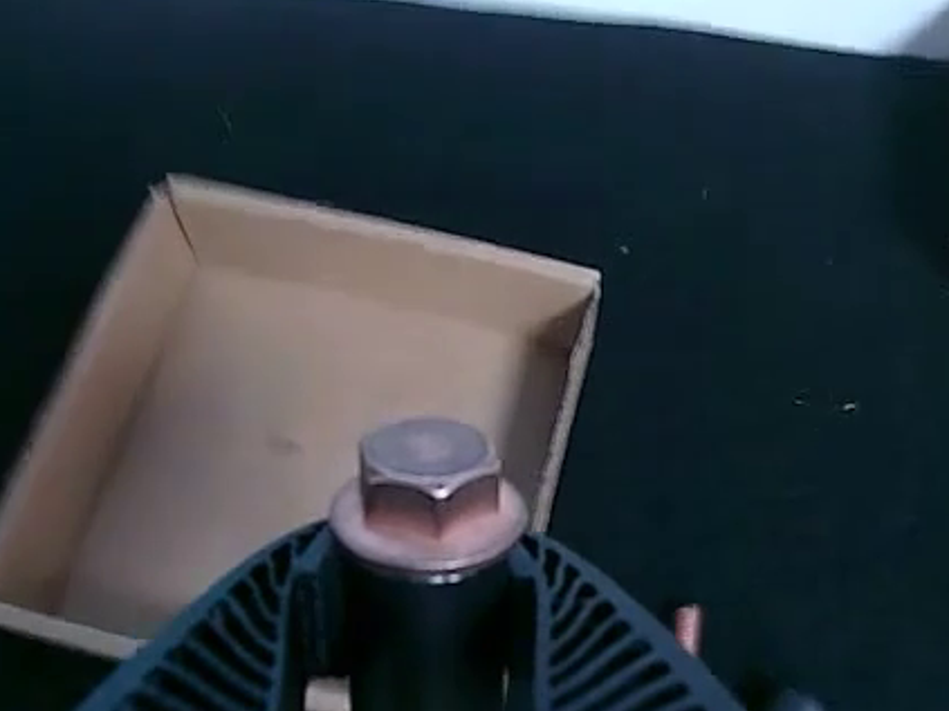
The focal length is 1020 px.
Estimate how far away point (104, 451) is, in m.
0.35
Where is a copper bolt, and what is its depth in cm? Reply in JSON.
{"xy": [431, 510], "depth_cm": 11.1}
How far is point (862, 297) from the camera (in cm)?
37.0
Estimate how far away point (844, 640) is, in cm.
31.5
